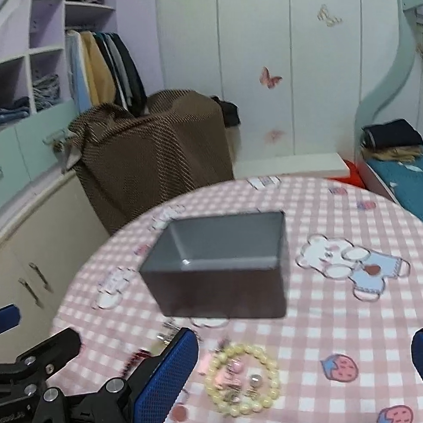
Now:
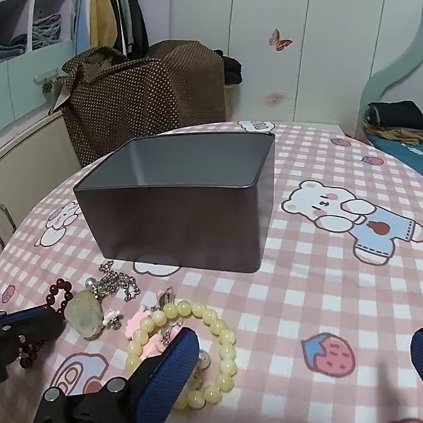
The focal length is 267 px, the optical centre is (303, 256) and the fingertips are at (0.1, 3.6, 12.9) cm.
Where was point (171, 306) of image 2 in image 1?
[229, 348]
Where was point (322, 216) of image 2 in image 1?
[328, 267]
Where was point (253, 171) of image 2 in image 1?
[273, 247]
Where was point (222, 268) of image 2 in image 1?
[260, 317]
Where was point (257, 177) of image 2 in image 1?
[278, 257]
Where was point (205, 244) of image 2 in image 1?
[245, 301]
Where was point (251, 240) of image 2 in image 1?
[279, 296]
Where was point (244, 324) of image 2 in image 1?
[281, 354]
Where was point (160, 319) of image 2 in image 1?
[223, 357]
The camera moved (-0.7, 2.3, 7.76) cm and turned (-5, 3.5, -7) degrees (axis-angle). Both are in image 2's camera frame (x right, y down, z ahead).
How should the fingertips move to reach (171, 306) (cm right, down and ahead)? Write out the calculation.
In image 1: (229, 348)
Lens distortion: too large to triangulate
Estimated depth ≈ 14.8 cm
Right of the camera ≈ -8.1 cm
Down from the camera ≈ 3.1 cm
From the fingertips = (right, down, depth) − fingertips = (-8.1, 3.1, 14.8) − (0.1, 3.6, 12.9) = (-8.2, -0.5, 1.9) cm
Would closing now pinch that exact spot? no
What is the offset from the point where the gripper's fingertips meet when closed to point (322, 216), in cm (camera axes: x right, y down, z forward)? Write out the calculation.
In image 1: (328, 267)
Lens distortion: small
With the camera's turn undone = (328, 267) rotated by (5, -3.5, 7) degrees = (312, 246)
Parallax in y = 246 − 216 = 30 px
Pixels from centre = 246 − 256 = -10 px
Depth = (focal length × move down − pixels from centre × move ahead) / parallax = (267 × 2.3 − (-10) × 7.76) / 30 = (614.1 − (-77.6)) / 30 = 691.7 / 30 = 23.1 cm
Right of the camera = (x − centre x) × depth / focal length = (322 − 303) × 23.1 / 267 = 1.6 cm
Down from the camera = (y − centre y) × depth / focal length = (216 − 256) × 23.1 / 267 = -3.5 cm
From the fingertips = (right, down, depth) − fingertips = (1.6, -3.5, 23.1) − (0.1, 3.6, 12.9) = (1.5, -7.1, 10.2) cm
Would closing now pinch that exact spot? no
